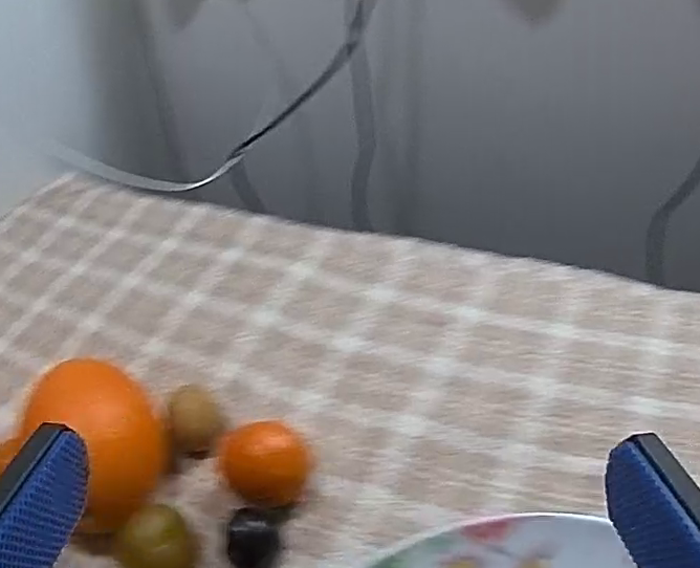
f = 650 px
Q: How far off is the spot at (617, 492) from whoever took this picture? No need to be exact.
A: 11 cm
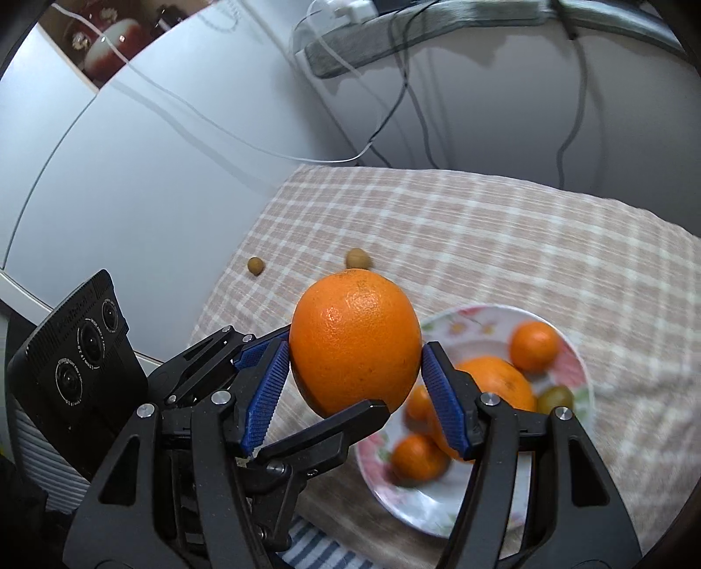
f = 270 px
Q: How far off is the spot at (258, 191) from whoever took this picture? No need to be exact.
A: 47 cm
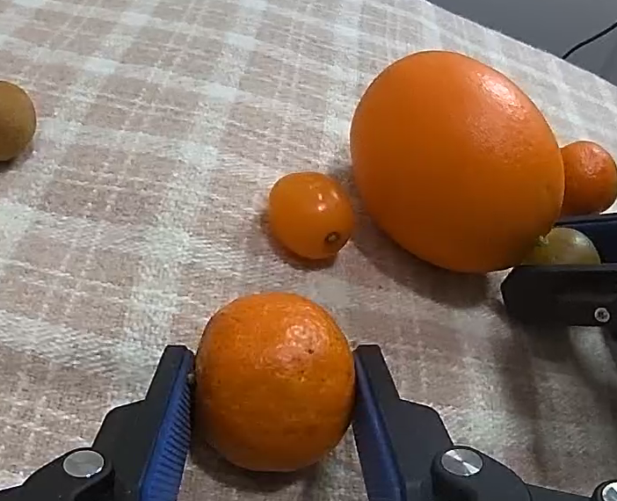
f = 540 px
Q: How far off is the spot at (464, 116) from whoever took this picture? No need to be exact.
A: 15 cm
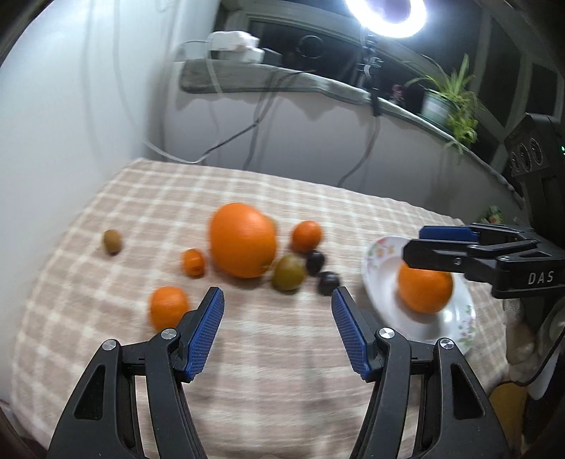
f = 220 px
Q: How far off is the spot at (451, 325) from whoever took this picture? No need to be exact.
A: 18 cm
